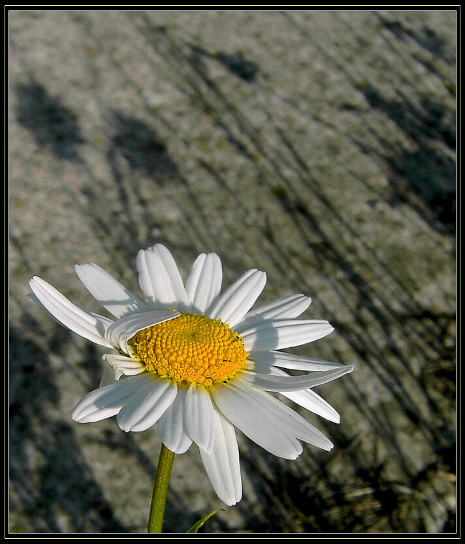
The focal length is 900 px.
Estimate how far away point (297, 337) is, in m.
0.137
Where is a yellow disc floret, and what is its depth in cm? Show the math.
Pixel: (191, 350)
Edge pixels: (131, 343), (246, 355)
Size in pixels = √((246 - 131)² + (355 - 343)²) = 116 px
Actual size ≈ 1.6 cm
Depth = focal length · actual size / size in pixels = 900 · 1.6 / 116 = 12.4 cm
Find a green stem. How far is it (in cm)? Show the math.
Pixel: (160, 490)
Edge pixels: (153, 532), (166, 447)
Size in pixels = √((166 - 153)² + (532 - 447)²) = 86 px
Actual size ≈ 1.1 cm
Depth = focal length · actual size / size in pixels = 900 · 1.1 / 86 = 11.5 cm
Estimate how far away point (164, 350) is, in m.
0.126
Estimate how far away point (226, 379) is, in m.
0.129
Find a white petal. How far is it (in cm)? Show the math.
Pixel: (266, 420)
Edge pixels: (214, 389), (329, 449)
Size in pixels = √((329 - 214)² + (449 - 389)²) = 130 px
Actual size ≈ 1.7 cm
Depth = focal length · actual size / size in pixels = 900 · 1.7 / 130 = 11.8 cm
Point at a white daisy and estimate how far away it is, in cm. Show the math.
Pixel: (200, 361)
Edge pixels: (32, 278), (338, 419)
Size in pixels = √((338 - 32)² + (419 - 278)²) = 337 px
Actual size ≈ 4.7 cm
Depth = focal length · actual size / size in pixels = 900 · 4.7 / 337 = 12.6 cm
